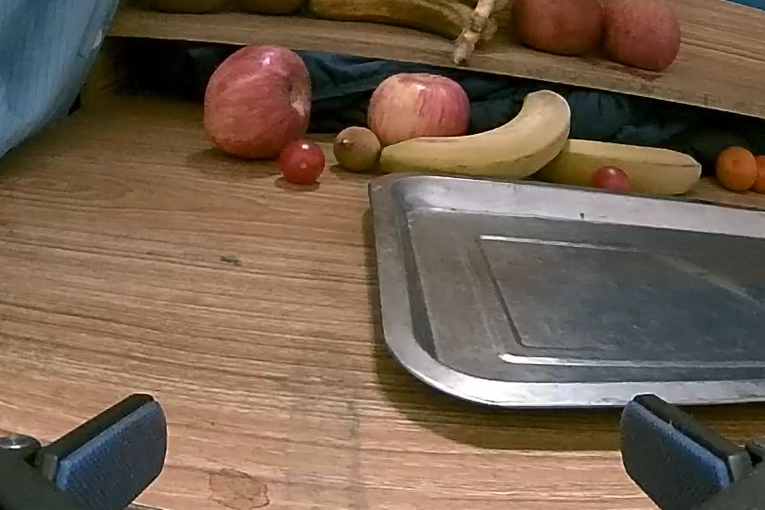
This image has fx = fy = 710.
1. If the yellow banana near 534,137 is the reference, is the wooden board near 115,259 farther from the camera or closer?
Closer.
2. To get to the wooden board near 115,259, does the yellow banana need to travel up or down in the frame?
Down.
3. Someone wants to drag the yellow banana to the red apple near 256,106. Do they drag it right or left in the picture?
Left.
